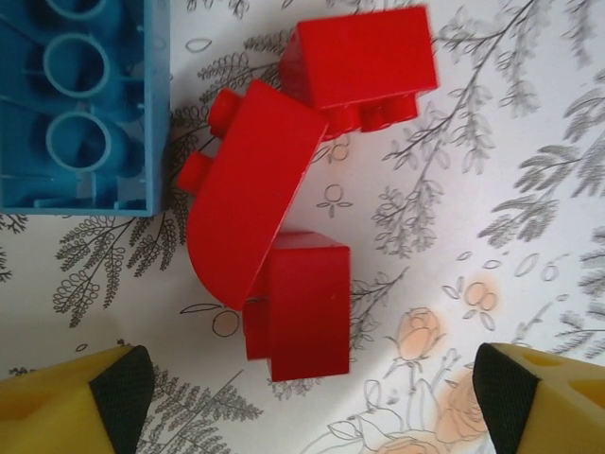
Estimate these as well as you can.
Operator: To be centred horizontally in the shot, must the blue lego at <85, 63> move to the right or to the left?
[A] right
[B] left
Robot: A
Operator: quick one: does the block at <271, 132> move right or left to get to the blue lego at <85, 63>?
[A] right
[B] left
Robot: B
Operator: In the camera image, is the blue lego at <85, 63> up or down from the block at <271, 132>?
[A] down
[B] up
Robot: B
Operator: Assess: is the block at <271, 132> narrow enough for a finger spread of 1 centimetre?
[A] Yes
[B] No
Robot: B
